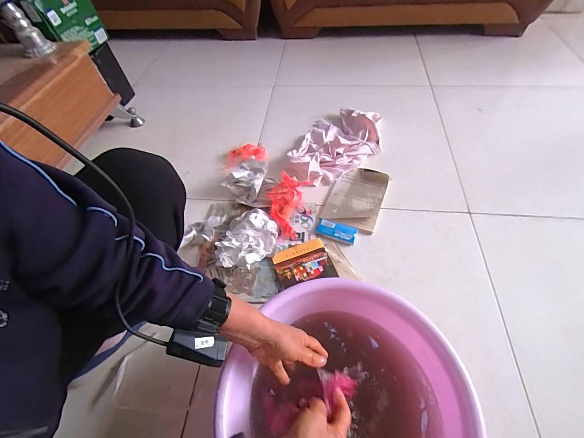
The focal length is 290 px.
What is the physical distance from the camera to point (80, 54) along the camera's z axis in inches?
32.18

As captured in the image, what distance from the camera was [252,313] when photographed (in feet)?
1.327

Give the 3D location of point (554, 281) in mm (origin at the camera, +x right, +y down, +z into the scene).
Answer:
(573, 136, 623)

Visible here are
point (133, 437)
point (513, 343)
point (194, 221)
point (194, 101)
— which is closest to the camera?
point (133, 437)

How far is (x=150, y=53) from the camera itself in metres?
1.460

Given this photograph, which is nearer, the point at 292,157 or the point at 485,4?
the point at 292,157

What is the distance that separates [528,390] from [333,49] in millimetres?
1387

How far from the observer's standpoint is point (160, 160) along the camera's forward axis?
41.4 cm

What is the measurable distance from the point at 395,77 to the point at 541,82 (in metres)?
0.508

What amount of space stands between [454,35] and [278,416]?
5.140ft

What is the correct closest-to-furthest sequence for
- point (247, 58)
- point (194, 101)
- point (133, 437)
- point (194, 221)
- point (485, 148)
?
point (133, 437) < point (194, 221) < point (485, 148) < point (194, 101) < point (247, 58)

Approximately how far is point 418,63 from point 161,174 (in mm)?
1096

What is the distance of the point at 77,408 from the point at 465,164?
43.88 inches

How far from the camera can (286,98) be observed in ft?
3.622

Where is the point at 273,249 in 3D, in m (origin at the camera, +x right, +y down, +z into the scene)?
(-0.044, 0.071, 0.676)

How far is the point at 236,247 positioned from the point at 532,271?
66.5 centimetres

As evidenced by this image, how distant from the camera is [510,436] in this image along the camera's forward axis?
485 millimetres

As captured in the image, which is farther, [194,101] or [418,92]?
[194,101]

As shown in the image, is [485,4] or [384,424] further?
[485,4]

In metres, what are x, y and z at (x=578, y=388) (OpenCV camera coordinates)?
(0.518, 0.307, 0.516)

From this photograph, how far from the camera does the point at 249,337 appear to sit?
399 mm

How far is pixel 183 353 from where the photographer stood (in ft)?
1.141

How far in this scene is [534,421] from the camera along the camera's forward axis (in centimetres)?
49.6
